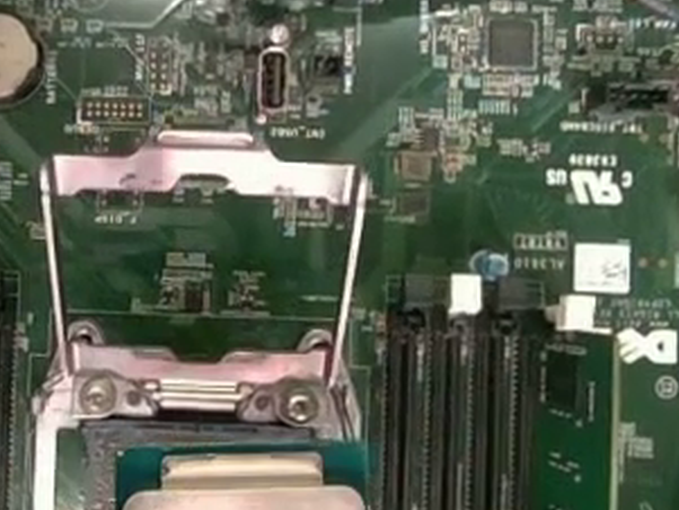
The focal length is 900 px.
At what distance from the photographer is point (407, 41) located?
218 mm

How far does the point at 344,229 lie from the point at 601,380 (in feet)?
0.213

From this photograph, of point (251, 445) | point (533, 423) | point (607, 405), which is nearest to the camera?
point (251, 445)

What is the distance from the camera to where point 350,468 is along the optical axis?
0.168 metres

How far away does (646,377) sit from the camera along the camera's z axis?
225 millimetres

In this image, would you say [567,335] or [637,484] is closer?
[567,335]

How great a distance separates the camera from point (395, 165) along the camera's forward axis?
21.7 centimetres

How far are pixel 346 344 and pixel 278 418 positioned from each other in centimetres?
2.4

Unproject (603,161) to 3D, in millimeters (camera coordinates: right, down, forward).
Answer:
(62, -22, 224)

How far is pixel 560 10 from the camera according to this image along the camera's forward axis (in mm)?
224

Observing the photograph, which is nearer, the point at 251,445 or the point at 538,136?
the point at 251,445

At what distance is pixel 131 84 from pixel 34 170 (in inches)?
1.22

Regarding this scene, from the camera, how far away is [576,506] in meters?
0.199

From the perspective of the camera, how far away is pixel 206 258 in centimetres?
21.0

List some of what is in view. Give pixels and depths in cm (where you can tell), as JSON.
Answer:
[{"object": "dark pin field", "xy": [91, 470], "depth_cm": 20.2}, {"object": "cpu cover", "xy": [256, 170]}]

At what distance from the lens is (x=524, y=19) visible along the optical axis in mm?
222

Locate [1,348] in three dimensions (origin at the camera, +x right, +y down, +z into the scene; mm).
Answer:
(-79, 22, 200)

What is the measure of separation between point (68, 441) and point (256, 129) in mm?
85
